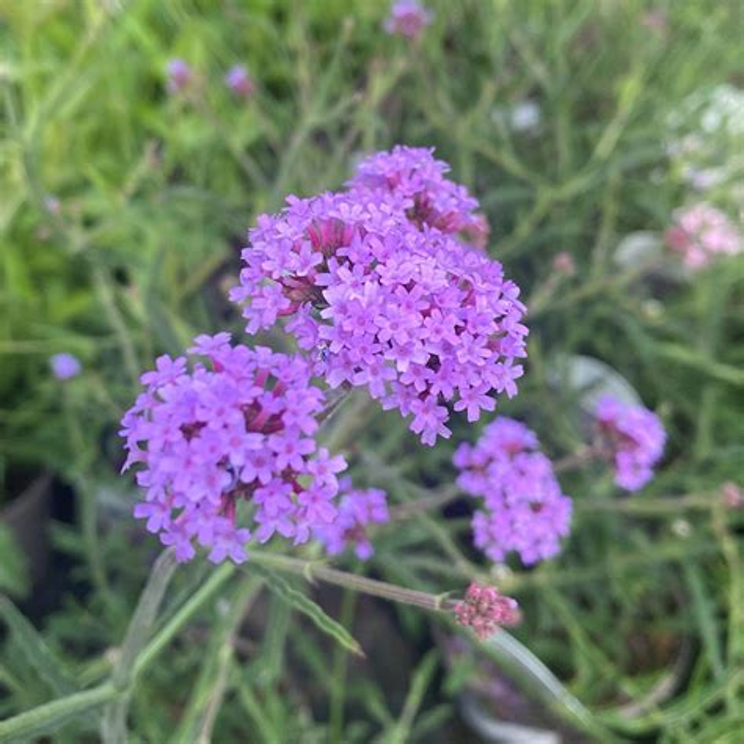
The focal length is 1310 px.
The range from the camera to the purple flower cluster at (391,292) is 0.22 m.
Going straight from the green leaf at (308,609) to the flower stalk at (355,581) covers 0.01 m.
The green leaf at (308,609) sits 0.24 m from the camera.
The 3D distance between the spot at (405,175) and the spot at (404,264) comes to 0.04 m.
